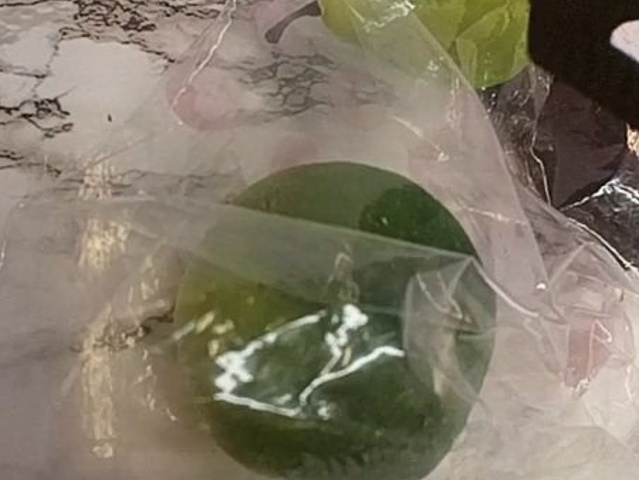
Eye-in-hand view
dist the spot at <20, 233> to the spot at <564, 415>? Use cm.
23.1cm.
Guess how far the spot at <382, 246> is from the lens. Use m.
0.104m.
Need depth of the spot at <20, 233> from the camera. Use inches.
3.9in.
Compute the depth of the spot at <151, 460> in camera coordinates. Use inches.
4.1in.
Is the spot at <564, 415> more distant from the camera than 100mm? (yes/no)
Yes.
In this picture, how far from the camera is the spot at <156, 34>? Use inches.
5.1in.
